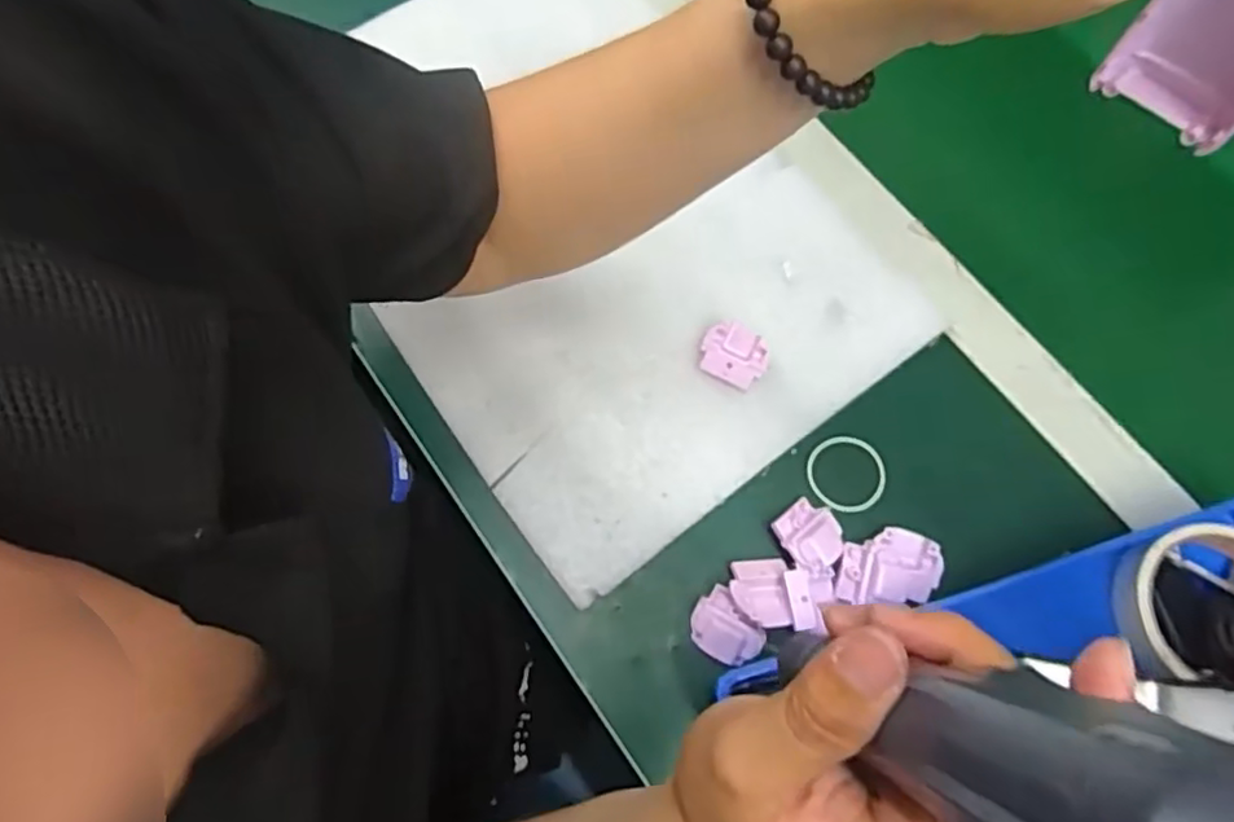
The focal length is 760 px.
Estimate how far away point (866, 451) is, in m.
0.429
